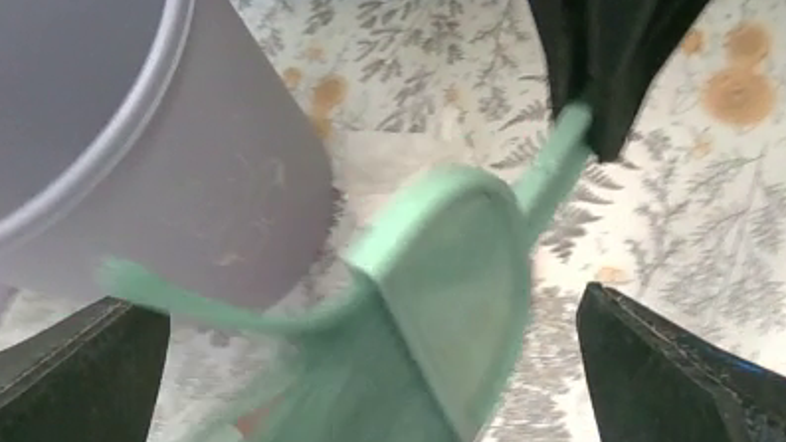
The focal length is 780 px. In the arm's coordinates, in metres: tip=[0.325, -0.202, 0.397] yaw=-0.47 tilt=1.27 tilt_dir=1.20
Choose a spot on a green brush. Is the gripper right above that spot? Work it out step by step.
Green brush: at (389, 379)
Where the gripper would land: (434, 353)
Offset right in the picture ≈ -0.010 m
Offset up in the picture ≈ -0.006 m
Picture right, in the arm's axes = (cos(yaw), sin(yaw)) = (cos(-0.47), sin(-0.47)) = (0.892, -0.453)
Picture up, in the arm's axes = (-sin(yaw), cos(yaw)) = (0.453, 0.892)
Move = offset right * picture right + offset up * picture up = -0.010 * (0.892, -0.453) + (-0.006) * (0.453, 0.892) = (-0.012, -0.001) m
New position = tip + move = (0.325, -0.202) + (-0.012, -0.001) = (0.313, -0.203) m
Length of the move = sqrt((-0.012)^2 + (-0.001)^2) = 0.012 m
Lined up (within 0.02 m)? 0.012 < 0.02, so yes
